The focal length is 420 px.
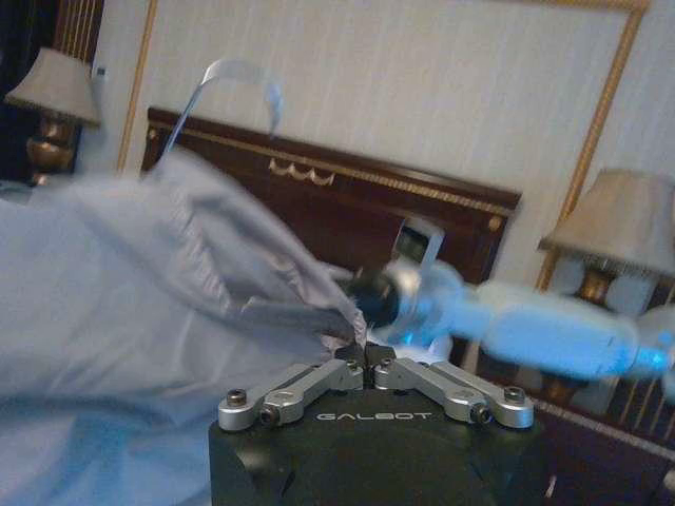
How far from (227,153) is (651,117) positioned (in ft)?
6.01

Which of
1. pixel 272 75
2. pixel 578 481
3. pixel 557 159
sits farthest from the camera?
pixel 272 75

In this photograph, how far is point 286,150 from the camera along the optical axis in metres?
2.00

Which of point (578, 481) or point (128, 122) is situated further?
point (128, 122)

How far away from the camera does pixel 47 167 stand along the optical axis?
89.80 inches

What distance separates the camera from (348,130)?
194.4cm

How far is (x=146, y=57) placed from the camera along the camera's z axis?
233.3cm

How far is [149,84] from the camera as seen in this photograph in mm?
2329

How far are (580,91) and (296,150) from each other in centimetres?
121.5

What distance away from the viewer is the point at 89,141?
8.193 feet

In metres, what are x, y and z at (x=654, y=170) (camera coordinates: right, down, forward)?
(1.174, -0.329, 1.539)

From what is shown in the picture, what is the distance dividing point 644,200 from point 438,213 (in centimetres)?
72.2

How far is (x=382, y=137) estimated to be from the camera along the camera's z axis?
1.89 metres

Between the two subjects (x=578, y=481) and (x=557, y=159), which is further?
(x=557, y=159)

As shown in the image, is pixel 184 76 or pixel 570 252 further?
pixel 184 76

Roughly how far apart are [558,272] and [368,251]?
788 millimetres

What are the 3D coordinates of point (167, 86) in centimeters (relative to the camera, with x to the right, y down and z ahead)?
(-95.9, -95.1, 228.7)

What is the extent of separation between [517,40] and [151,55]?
6.284 feet

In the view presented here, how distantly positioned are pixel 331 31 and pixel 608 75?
119.3 centimetres

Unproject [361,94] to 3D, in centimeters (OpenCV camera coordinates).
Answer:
(9.8, -75.9, 191.7)

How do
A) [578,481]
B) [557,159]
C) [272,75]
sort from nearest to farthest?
[578,481] → [557,159] → [272,75]

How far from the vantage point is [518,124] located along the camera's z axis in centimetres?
169.7

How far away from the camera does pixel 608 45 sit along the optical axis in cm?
158.5
